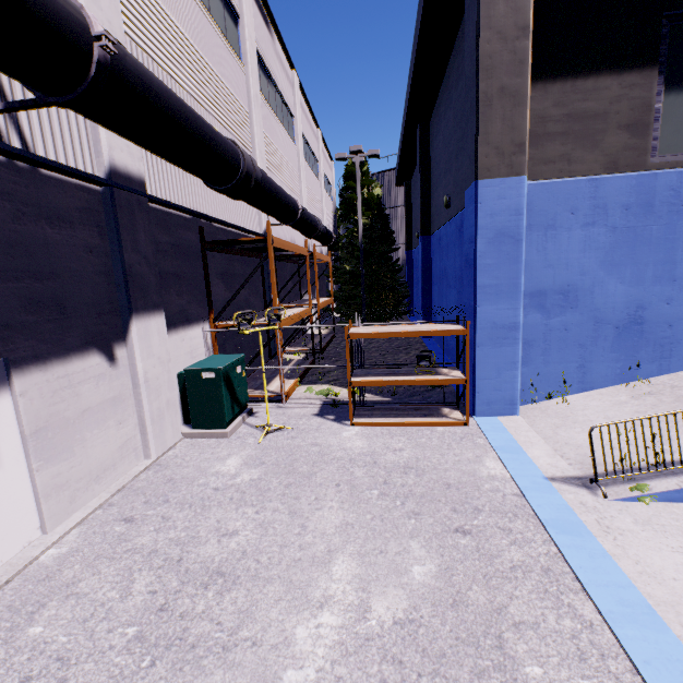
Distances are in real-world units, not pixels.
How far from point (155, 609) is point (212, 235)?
28.1 feet

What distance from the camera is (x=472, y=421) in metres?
7.77

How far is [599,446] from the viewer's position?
6.04 m

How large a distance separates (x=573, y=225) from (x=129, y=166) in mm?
8874

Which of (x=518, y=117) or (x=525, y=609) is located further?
(x=518, y=117)

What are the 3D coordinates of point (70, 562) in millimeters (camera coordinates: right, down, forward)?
(-3377, 2751, 4333)

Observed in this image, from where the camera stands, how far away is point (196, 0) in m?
9.30

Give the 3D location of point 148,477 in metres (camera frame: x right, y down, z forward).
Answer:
(-3.43, 2.42, 6.19)

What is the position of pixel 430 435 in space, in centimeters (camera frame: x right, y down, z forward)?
(183, 194, 721)

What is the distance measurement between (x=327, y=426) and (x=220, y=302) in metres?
4.94

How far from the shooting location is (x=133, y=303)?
6.26 meters

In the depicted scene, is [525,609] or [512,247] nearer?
[525,609]

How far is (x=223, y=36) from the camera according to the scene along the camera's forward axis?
1087 centimetres

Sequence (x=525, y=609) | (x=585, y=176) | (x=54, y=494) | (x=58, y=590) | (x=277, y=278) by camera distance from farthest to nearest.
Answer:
(x=277, y=278), (x=585, y=176), (x=54, y=494), (x=58, y=590), (x=525, y=609)

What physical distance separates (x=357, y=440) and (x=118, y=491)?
4291 millimetres

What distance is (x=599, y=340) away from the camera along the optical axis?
308 inches

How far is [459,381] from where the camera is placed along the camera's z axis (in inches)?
291

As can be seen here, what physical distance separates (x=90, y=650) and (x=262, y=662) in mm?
1664

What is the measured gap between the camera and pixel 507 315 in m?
7.46

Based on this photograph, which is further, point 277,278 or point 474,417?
point 277,278

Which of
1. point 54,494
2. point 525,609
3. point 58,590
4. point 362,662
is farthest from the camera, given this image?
point 54,494

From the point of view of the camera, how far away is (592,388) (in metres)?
8.03

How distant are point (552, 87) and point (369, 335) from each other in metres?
6.19
